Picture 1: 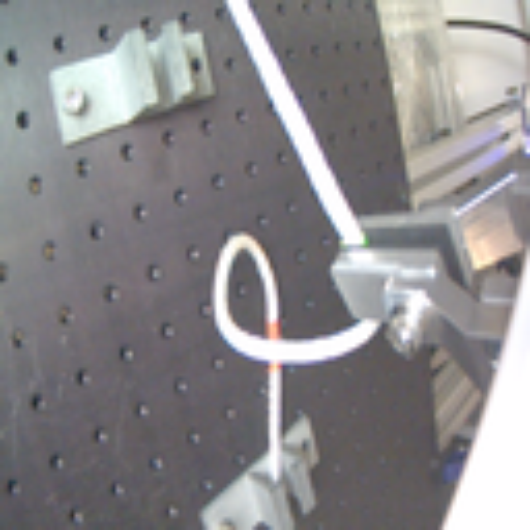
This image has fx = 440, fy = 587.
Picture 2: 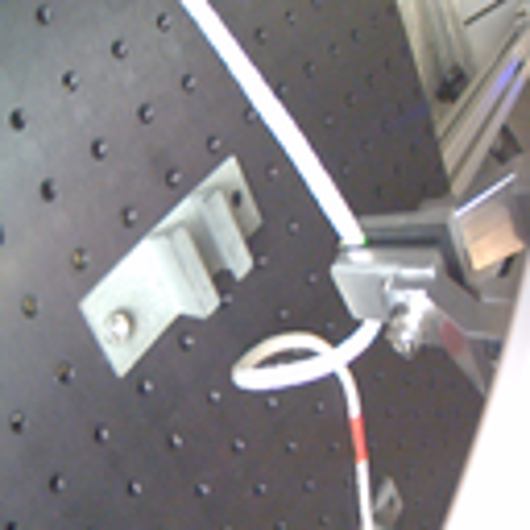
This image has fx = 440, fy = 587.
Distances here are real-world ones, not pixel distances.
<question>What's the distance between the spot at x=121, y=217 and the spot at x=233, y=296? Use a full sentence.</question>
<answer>The 3D distance between the spot at x=121, y=217 and the spot at x=233, y=296 comes to 60 mm.</answer>
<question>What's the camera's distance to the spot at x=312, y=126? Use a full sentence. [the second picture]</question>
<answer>From where the picture was taken, the spot at x=312, y=126 is about 238 mm away.</answer>
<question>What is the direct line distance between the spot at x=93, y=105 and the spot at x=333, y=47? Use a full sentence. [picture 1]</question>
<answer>Taking depth into account, the spot at x=93, y=105 and the spot at x=333, y=47 are 179 mm apart.</answer>
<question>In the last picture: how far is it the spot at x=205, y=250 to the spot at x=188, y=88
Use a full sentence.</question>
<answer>The actual distance between the spot at x=205, y=250 and the spot at x=188, y=88 is close to 60 mm.</answer>
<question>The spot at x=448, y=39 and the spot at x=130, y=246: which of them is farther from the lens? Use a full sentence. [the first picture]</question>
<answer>As for the spot at x=448, y=39 and the spot at x=130, y=246, the farther away is the spot at x=448, y=39.</answer>
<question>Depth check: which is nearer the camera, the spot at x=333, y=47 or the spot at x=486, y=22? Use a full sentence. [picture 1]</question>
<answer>In the comparison between the spot at x=333, y=47 and the spot at x=486, y=22, the closer to the camera is the spot at x=333, y=47.</answer>
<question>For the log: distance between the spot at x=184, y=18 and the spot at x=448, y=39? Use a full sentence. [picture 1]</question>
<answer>Between the spot at x=184, y=18 and the spot at x=448, y=39, the distance is 566 mm.</answer>
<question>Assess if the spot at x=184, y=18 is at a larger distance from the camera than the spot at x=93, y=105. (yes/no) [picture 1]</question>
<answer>yes</answer>
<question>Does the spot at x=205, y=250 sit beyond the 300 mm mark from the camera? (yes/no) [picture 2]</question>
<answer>no</answer>
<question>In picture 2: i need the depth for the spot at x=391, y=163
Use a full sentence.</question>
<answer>The estimated depth of the spot at x=391, y=163 from the camera is 280 mm.</answer>
